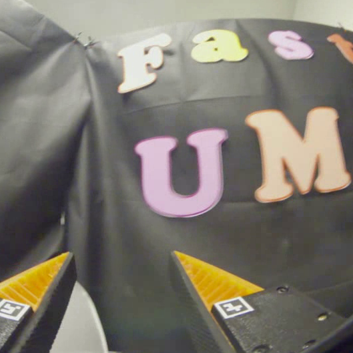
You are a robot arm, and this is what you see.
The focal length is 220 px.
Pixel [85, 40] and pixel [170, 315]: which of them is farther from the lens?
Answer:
pixel [85, 40]
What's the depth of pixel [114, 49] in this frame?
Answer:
97.8 centimetres
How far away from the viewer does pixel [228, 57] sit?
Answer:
77.4 centimetres
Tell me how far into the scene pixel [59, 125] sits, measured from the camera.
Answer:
68.7 centimetres
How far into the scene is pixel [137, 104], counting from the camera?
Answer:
80.9 centimetres
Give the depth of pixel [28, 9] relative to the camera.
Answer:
58.0 centimetres
